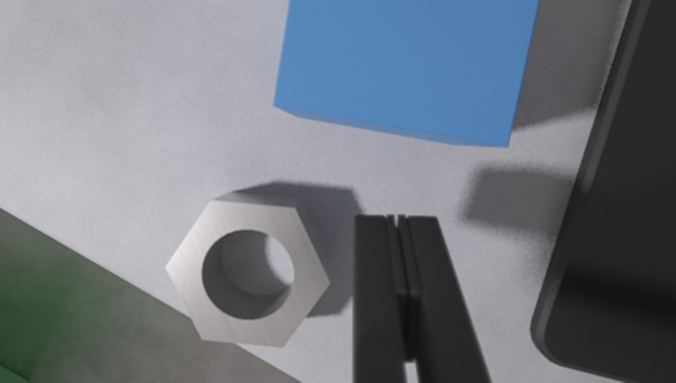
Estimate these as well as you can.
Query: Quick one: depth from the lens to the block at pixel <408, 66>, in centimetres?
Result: About 9.2 centimetres.
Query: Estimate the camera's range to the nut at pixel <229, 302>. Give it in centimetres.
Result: About 13.4 centimetres.
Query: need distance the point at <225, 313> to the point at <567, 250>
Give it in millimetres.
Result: About 98 millimetres.
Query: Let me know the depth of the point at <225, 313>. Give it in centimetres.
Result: About 12.7 centimetres.
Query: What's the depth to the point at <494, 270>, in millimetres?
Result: About 144 millimetres.
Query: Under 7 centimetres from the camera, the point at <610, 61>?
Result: No.
